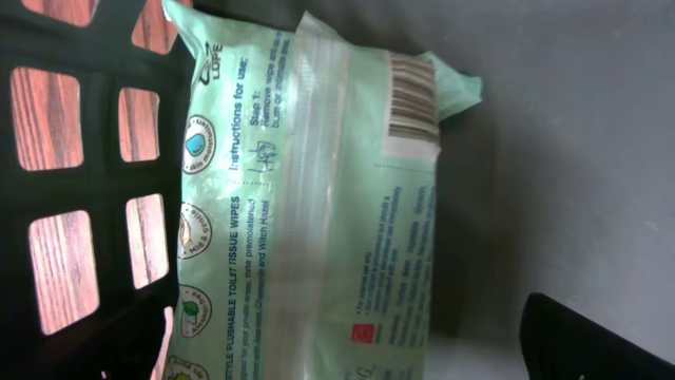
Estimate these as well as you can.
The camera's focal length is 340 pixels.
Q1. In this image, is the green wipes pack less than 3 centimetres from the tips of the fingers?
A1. nope

